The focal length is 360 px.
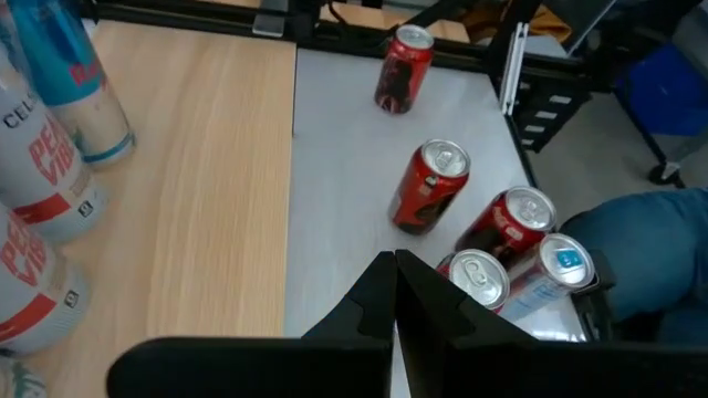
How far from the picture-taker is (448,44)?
2.301ft

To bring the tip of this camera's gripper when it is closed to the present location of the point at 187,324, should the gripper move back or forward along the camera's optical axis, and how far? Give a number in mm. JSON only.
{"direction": "forward", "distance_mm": 108}

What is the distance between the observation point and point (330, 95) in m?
0.577

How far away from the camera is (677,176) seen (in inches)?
71.75

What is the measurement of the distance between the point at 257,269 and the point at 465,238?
10.84 inches

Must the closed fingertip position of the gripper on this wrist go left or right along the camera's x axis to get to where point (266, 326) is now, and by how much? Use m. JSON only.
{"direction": "left", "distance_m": 0.067}

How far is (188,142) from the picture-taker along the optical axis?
0.961 feet

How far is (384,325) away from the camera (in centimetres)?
6.2

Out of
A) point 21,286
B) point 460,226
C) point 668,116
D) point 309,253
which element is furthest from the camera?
point 668,116

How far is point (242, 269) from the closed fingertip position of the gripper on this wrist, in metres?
0.162

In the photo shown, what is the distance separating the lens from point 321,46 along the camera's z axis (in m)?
0.633

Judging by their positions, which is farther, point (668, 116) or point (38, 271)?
point (668, 116)

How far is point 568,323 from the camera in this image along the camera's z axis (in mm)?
438

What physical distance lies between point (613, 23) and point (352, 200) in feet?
2.161

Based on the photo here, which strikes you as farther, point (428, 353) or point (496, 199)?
point (496, 199)

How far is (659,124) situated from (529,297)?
2.419 m

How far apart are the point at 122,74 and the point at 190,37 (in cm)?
8.2

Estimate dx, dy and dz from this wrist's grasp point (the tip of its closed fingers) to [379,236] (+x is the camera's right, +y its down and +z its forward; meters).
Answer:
(0.019, 0.023, 0.343)

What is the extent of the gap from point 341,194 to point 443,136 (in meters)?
0.211

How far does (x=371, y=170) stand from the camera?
0.508 meters

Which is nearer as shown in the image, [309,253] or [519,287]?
[519,287]

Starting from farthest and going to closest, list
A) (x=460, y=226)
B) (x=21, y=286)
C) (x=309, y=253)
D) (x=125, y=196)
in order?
(x=460, y=226) → (x=309, y=253) → (x=125, y=196) → (x=21, y=286)

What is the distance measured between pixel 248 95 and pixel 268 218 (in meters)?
0.136

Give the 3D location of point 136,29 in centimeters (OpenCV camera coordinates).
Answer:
(-22.1, -17.3, 35.5)

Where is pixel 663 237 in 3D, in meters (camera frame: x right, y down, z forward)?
(0.531, 0.060, 0.615)

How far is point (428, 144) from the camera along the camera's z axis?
38.5cm

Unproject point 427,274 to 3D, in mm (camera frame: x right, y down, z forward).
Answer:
(17, 17, 86)
